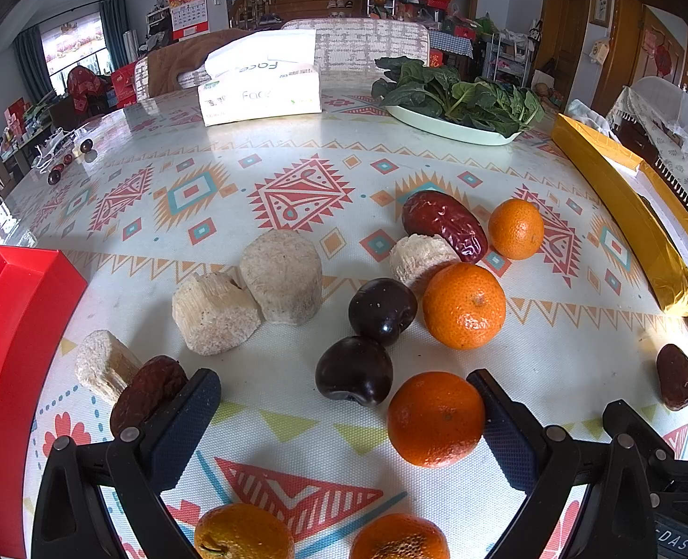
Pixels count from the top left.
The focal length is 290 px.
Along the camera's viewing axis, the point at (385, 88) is 286 mm out.
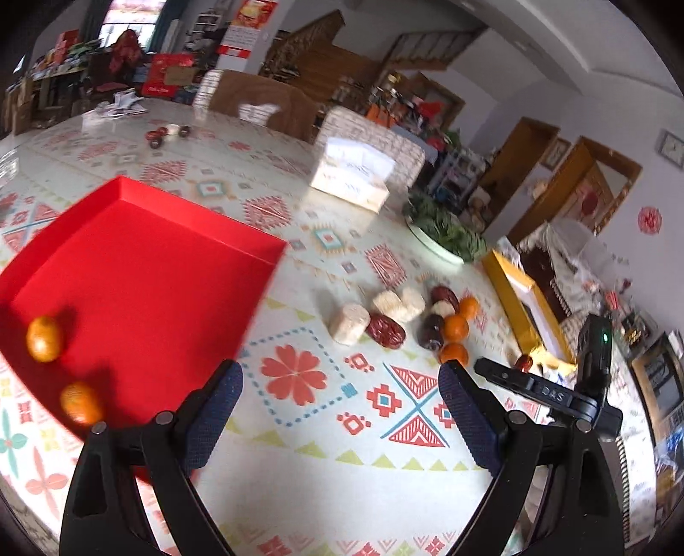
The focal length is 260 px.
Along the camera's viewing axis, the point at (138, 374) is 136 mm out.
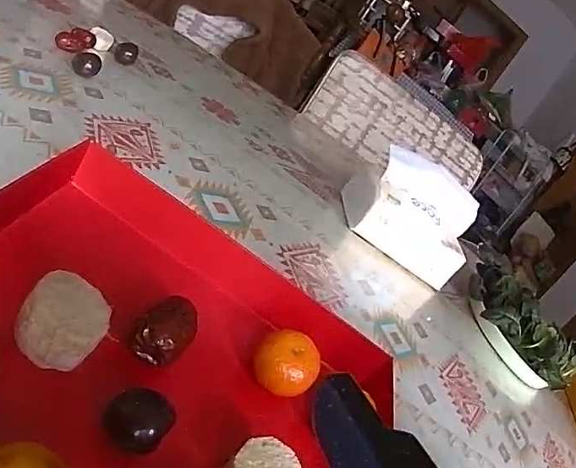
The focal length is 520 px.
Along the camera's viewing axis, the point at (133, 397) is 192 mm out.
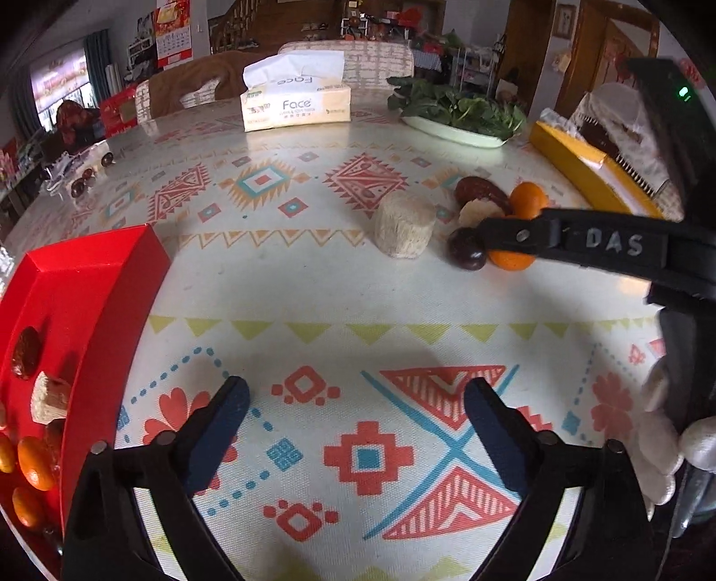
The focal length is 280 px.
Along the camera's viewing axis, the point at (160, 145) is 297 mm out.
